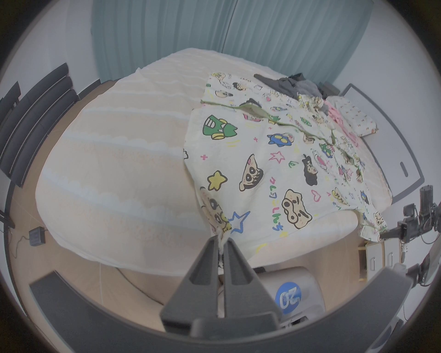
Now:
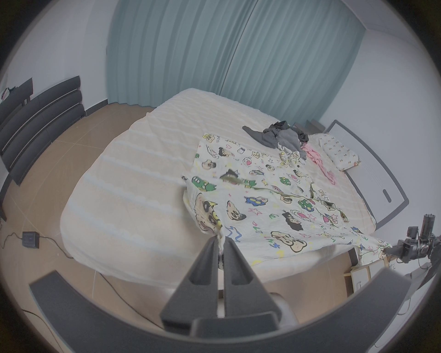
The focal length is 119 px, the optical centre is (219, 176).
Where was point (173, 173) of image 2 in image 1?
[171, 107]
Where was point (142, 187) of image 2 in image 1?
[124, 127]
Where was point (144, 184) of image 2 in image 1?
[128, 123]
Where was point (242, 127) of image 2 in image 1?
[254, 75]
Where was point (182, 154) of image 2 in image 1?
[183, 91]
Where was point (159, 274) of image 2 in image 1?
[148, 260]
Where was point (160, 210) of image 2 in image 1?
[147, 151]
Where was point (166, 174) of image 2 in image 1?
[160, 109]
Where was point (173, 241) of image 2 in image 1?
[169, 198]
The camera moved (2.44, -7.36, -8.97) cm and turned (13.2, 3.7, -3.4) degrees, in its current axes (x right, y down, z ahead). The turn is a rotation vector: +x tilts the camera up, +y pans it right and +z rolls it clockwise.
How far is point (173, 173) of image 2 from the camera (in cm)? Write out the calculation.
Match in image 1: (171, 107)
Lens distortion: too large to triangulate
Estimated depth ≈ 29.2 cm
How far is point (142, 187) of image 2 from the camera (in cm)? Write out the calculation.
Match in image 1: (124, 127)
Lens distortion: too large to triangulate
Estimated depth ≈ 23.4 cm
